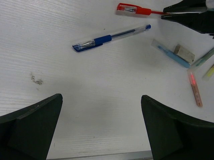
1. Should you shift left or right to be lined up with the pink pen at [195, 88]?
Going by the photo, right.
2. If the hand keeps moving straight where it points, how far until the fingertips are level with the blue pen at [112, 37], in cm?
The blue pen at [112, 37] is 11.7 cm ahead.
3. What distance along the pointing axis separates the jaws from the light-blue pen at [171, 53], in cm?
13.6 cm.
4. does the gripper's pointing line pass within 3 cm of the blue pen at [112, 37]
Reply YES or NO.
YES
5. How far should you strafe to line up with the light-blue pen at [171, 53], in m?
Estimate: 0.140 m right.
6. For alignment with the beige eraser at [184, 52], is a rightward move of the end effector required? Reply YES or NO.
YES
